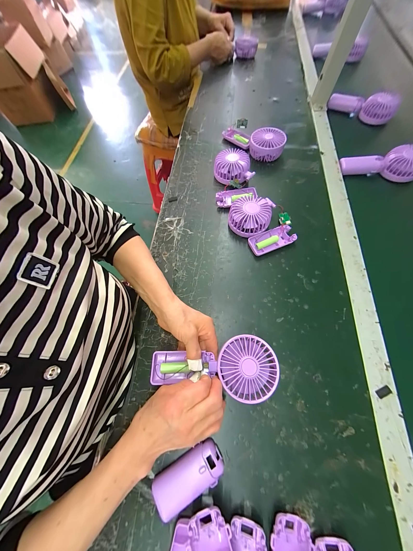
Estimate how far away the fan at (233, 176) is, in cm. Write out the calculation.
Endpoints: (229, 148), (229, 207)
Physical span ≈ 14.1 cm
Span in pixels = 207 − 148 = 59 px
Focal length ≈ 180 px
Distance = focal length × physical span / span in pixels = 180 × 14.1 / 59 = 43.0 cm
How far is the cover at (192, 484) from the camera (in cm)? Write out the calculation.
Endpoints: (155, 504), (221, 453)
Physical span ≈ 11.1 cm
Span in pixels = √((221 − 155)² + (504 − 453)²) = 83 px
Distance = focal length × physical span / span in pixels = 180 × 11.1 / 83 = 24.1 cm
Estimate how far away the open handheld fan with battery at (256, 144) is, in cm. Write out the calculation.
Endpoints: (223, 138), (286, 137)
Physical span ≈ 17.1 cm
Span in pixels = √((286 − 223)² + (138 − 137)²) = 63 px
Distance = focal length × physical span / span in pixels = 180 × 17.1 / 63 = 48.9 cm
